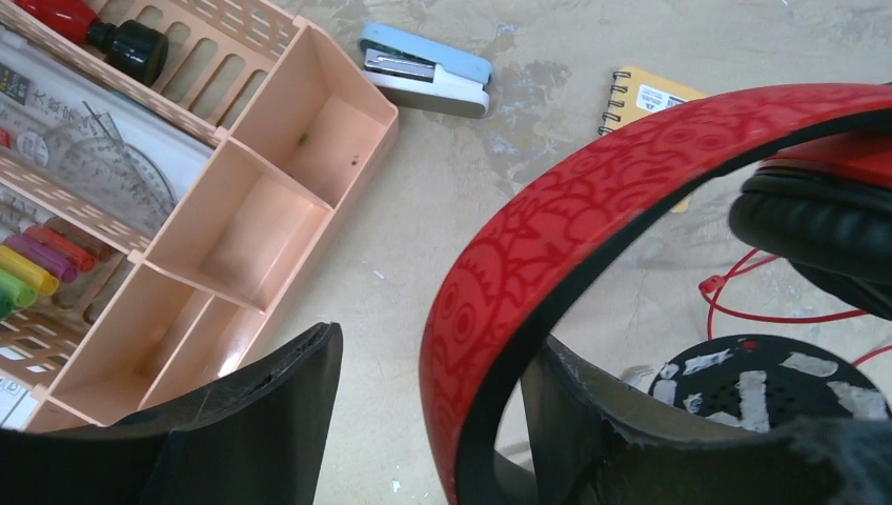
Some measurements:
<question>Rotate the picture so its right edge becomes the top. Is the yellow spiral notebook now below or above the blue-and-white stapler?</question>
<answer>above</answer>
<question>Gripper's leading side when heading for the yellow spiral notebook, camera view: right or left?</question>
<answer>right</answer>
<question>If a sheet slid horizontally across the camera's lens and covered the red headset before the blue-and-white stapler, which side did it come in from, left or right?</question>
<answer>right</answer>
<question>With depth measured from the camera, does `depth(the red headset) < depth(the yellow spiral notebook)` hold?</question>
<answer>yes</answer>
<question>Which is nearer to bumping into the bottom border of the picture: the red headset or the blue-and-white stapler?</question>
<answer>the red headset</answer>
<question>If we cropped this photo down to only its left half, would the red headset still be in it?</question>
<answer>no</answer>
